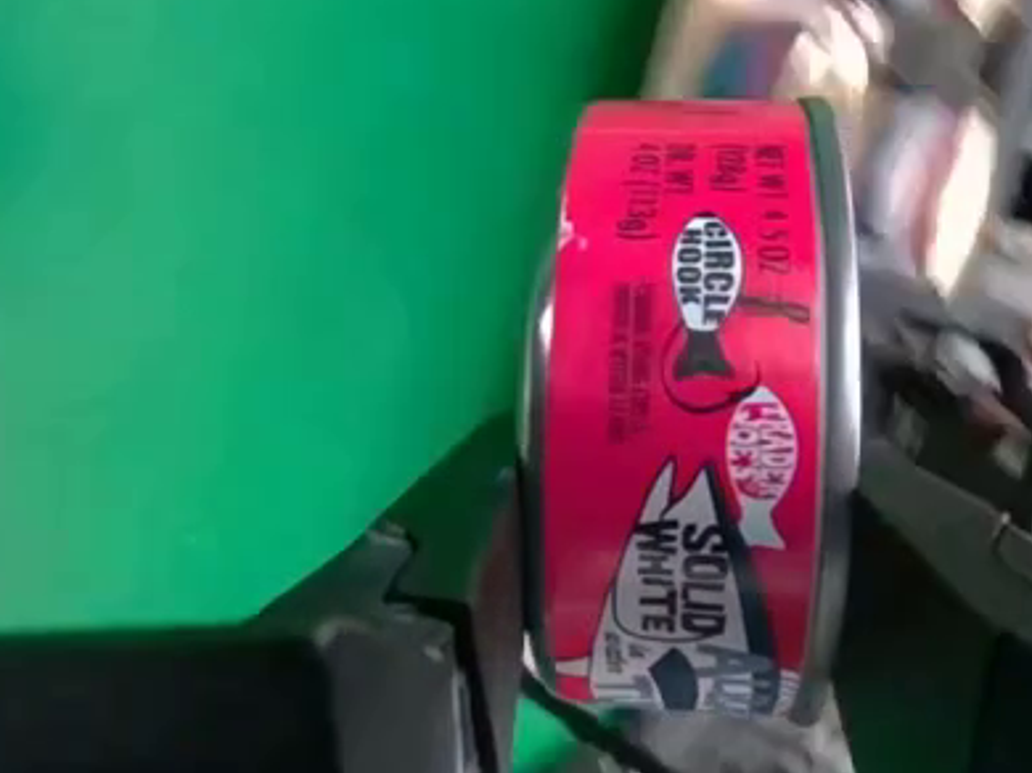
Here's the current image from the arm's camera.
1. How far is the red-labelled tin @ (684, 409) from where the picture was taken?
0.084 metres
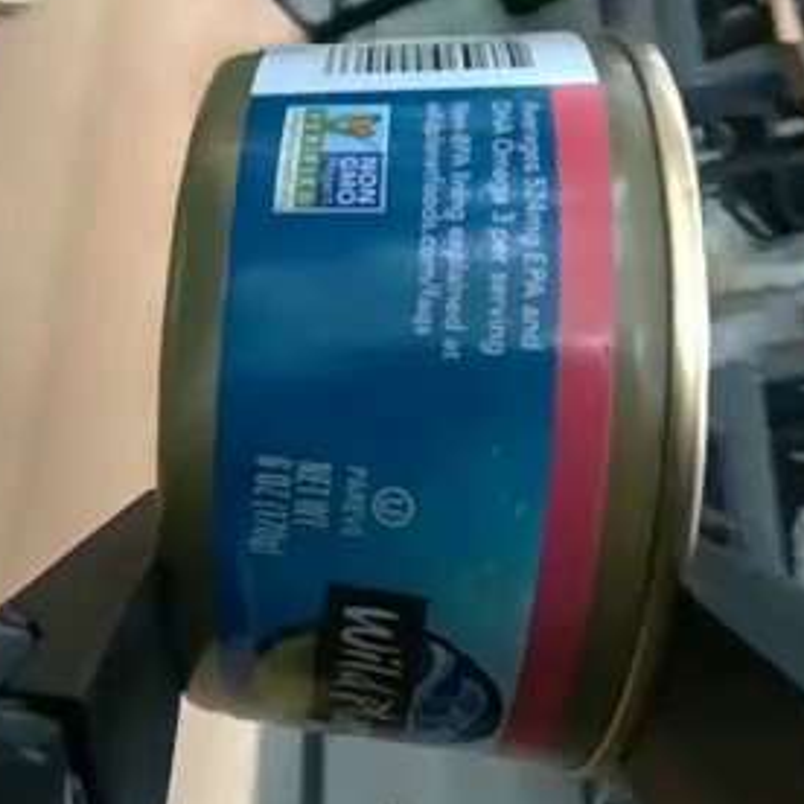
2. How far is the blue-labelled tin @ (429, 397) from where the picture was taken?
0.082 metres
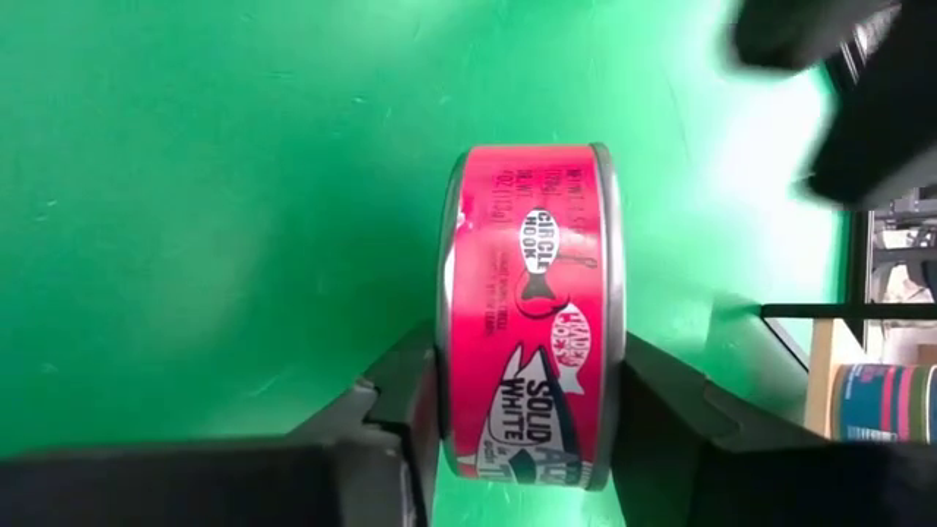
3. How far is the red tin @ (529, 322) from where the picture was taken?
0.085 metres
